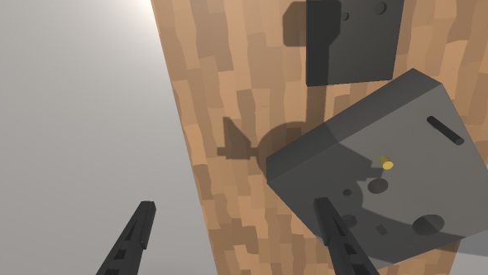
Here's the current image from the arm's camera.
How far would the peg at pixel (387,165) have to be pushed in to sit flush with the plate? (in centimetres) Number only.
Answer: 0.8
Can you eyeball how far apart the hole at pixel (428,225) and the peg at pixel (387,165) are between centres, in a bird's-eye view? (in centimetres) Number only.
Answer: 8.4
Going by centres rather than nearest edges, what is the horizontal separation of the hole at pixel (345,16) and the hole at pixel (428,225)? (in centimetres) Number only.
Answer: 18.8
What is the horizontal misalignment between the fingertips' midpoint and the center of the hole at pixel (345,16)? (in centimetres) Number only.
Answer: 9.4
